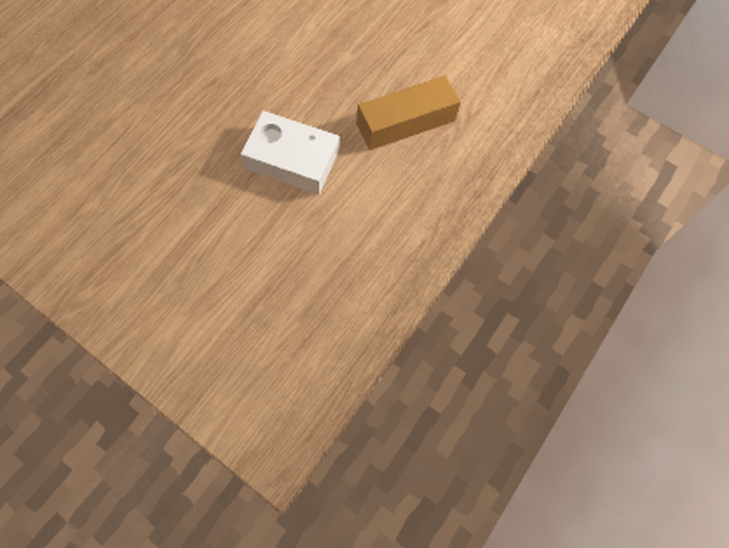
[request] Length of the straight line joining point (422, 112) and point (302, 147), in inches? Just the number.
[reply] 5.7
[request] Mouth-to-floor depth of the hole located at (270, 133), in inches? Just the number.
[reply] 0.5
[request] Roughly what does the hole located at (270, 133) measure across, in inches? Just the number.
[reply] 1.0
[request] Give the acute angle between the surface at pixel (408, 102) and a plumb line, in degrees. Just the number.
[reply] 90
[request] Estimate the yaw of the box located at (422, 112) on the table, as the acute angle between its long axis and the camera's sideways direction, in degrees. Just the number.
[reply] 23
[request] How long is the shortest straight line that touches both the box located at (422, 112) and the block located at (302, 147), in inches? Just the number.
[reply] 1.3
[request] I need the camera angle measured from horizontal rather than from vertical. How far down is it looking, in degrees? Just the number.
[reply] 69
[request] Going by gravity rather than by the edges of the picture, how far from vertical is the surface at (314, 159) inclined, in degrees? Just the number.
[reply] 89
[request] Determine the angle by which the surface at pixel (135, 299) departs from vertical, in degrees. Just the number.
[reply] 90
